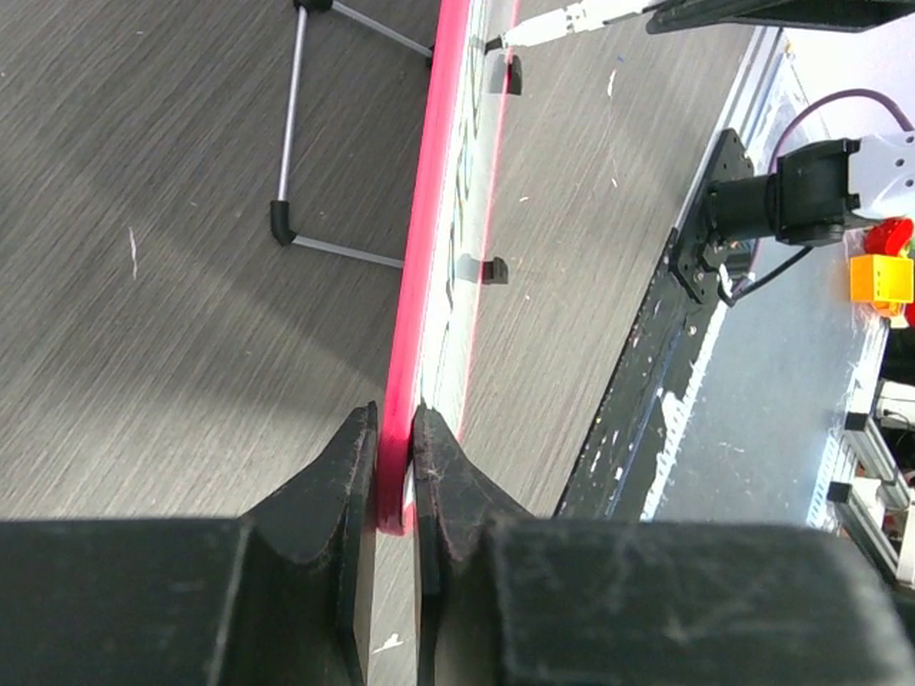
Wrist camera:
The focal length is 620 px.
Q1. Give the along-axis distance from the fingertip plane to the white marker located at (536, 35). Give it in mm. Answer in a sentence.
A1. Ignoring sideways offset, the white marker located at (536, 35) is ahead of the fingertips along the gripper's pointing direction by 128mm.

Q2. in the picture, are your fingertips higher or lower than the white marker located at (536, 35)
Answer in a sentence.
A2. The fingertips are lower in the picture.

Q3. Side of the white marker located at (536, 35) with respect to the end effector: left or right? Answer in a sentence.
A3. Relative to my fingers, the white marker located at (536, 35) is on my right.

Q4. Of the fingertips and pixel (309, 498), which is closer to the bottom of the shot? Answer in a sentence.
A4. Pixel (309, 498) is closer to the bottom edge than the fingertips.

